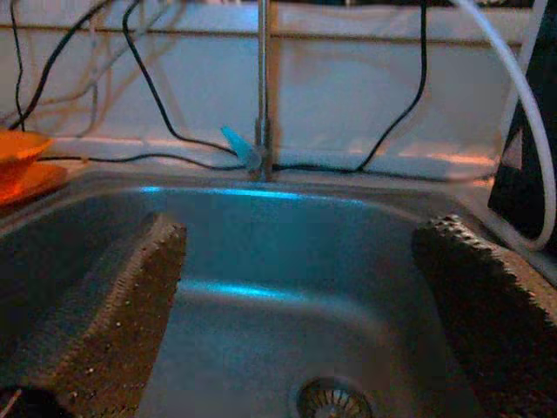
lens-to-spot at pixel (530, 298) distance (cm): 6.3
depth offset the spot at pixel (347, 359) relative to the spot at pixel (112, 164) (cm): -11.6
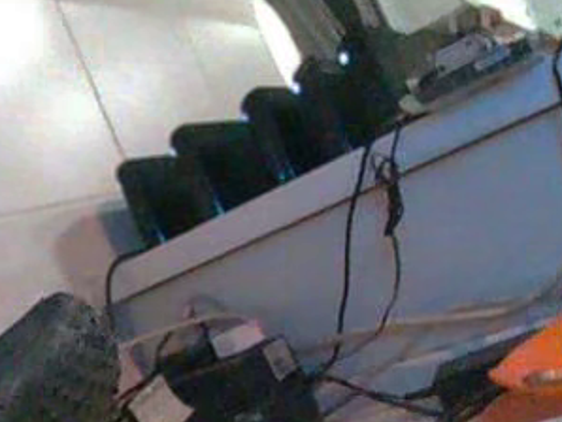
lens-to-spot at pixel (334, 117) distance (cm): 72.2
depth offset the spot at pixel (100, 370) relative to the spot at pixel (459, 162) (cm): -51.5
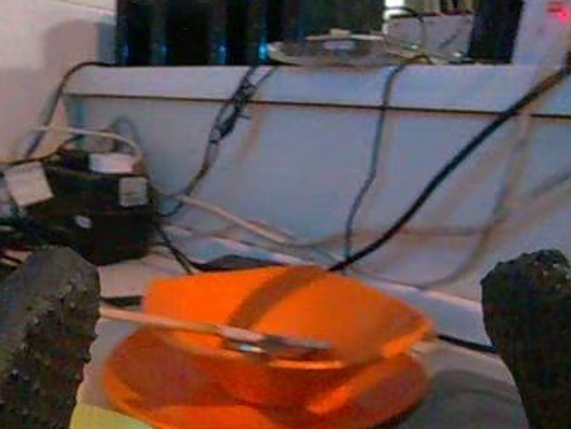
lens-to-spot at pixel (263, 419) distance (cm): 34.8
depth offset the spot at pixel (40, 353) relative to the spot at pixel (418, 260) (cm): -43.6
